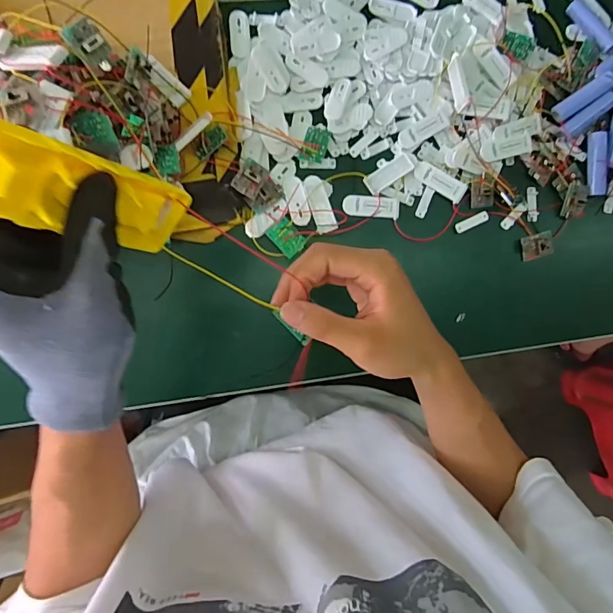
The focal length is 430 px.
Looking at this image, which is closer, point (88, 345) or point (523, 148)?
point (88, 345)

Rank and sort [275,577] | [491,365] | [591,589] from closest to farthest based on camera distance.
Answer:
[591,589] → [275,577] → [491,365]

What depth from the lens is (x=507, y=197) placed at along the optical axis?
0.423 m

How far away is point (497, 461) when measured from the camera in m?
0.360

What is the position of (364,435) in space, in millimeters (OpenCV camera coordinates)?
(59, 127, 434)

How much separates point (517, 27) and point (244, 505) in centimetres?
54.8

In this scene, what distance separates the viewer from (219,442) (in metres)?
0.531

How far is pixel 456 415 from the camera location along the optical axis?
32.7cm

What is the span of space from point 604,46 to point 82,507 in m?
0.619

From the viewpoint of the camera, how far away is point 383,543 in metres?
0.315

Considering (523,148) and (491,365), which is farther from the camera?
(491,365)

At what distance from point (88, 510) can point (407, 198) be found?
37.1cm

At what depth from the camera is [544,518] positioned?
307mm

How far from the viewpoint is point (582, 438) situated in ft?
3.630

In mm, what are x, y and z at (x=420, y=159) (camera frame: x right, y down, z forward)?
(119, -153, 430)

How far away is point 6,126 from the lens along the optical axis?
179mm

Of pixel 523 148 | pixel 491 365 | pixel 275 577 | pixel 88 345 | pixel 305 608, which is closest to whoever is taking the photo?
pixel 88 345

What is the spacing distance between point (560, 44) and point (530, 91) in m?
0.055

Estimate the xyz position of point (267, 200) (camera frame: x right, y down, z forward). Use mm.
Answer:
(-37, -104, 423)

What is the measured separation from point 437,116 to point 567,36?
17.2 centimetres

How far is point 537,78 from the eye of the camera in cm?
41.4

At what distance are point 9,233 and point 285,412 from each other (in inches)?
14.96

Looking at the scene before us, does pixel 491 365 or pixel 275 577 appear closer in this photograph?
pixel 275 577
